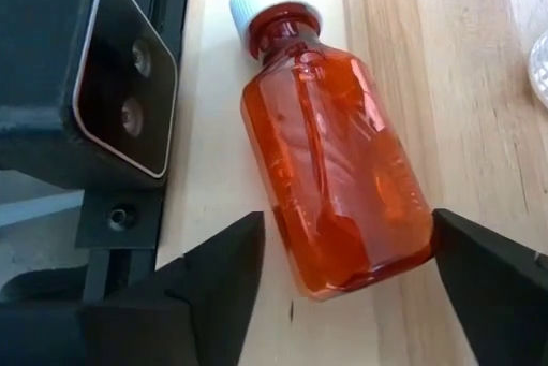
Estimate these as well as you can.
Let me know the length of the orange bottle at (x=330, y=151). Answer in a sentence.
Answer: It's 90 millimetres long.
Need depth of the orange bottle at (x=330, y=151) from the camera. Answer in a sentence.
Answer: I'd say 95 millimetres.
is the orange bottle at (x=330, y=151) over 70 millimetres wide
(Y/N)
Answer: N
